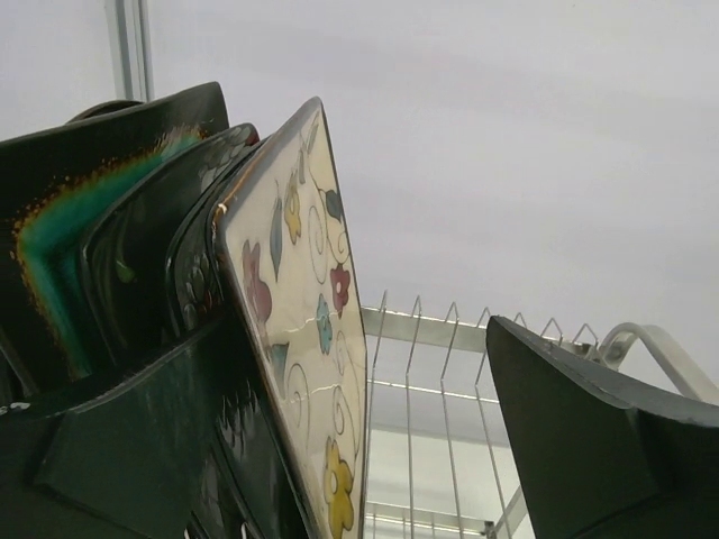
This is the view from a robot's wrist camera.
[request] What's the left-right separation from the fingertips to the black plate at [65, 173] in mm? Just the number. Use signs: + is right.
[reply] -103
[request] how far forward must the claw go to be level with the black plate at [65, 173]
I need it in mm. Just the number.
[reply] 44
